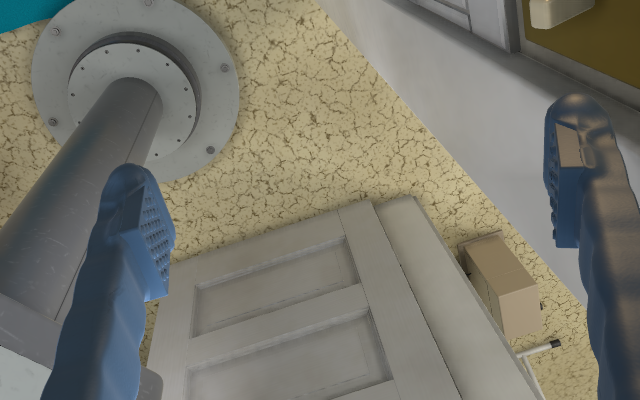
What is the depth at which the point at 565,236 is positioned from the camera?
0.457 feet

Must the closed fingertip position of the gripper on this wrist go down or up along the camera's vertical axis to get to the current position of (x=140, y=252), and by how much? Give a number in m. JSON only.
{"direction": "down", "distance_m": 0.024}

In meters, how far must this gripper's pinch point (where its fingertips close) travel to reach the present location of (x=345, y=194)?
1.543

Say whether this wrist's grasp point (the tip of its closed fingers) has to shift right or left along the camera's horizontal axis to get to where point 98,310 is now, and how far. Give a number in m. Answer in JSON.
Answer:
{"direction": "left", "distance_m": 0.058}

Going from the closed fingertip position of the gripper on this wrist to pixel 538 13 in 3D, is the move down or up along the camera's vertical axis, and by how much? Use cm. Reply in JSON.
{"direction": "up", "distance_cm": 5.6}

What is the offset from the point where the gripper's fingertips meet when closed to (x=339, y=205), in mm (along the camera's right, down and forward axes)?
(56, 28, 1558)

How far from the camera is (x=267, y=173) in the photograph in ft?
5.392

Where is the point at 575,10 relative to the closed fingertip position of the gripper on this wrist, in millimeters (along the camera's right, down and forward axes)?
(82, -58, 10)

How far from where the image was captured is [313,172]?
65.49 inches

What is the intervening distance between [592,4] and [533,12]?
0.023 meters

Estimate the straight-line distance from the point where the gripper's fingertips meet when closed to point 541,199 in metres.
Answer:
0.141

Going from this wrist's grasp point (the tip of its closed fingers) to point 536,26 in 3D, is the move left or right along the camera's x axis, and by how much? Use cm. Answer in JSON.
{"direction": "right", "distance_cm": 6.9}

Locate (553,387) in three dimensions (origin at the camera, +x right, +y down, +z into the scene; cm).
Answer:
(103.2, 82.9, 232.8)

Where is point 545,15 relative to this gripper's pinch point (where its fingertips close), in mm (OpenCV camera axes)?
(70, -54, 6)

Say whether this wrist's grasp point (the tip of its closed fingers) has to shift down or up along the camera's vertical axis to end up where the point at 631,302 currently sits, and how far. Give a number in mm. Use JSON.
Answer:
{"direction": "down", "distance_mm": 28}

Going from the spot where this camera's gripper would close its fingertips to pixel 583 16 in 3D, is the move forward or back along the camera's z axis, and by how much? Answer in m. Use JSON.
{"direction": "forward", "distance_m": 0.027}

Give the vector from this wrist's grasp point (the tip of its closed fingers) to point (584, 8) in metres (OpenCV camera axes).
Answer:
(0.086, -0.059, 0.012)

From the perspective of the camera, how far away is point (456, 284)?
1.333 meters
